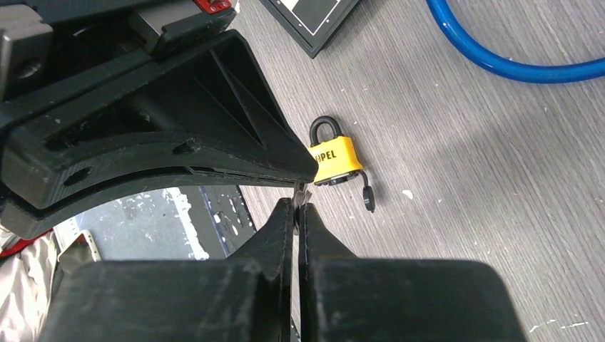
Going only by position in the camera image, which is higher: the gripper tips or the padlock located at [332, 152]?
The padlock located at [332, 152] is higher in the camera image.

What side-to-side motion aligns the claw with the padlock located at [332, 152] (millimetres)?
29 millimetres right, roughly.

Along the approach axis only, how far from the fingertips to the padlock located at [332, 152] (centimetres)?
11.5 centimetres.

